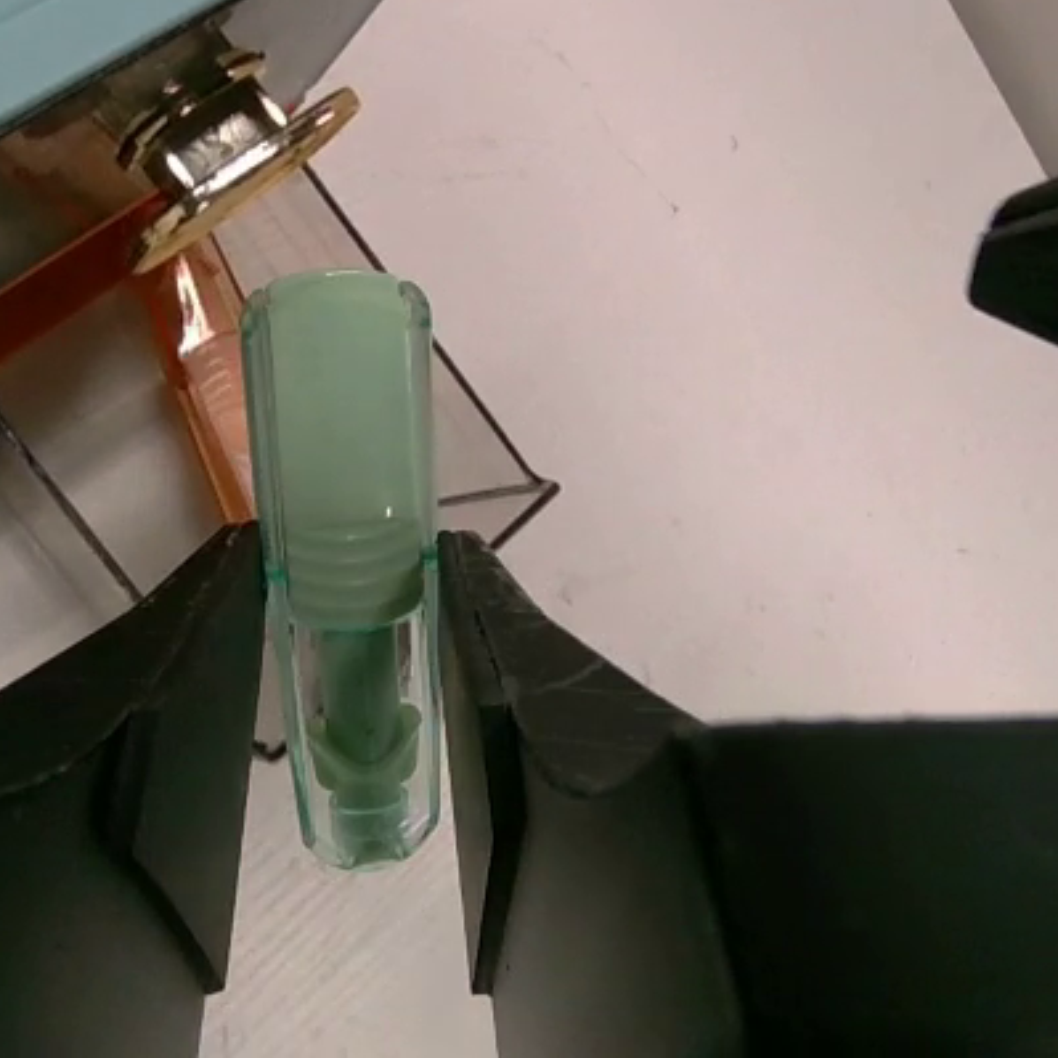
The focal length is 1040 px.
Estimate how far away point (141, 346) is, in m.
0.250
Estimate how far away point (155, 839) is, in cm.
8.0
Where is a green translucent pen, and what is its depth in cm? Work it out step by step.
Location: (335, 340)
Endpoints: (335, 274), (349, 865)
Apparent size = √((349 - 335)² + (865 - 274)²) = 591 px
Real size ≈ 8.4 cm
Distance from the camera = focal length × real size / apparent size = 1040 × 8.4 / 591 = 14.8 cm
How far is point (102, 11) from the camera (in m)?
0.105
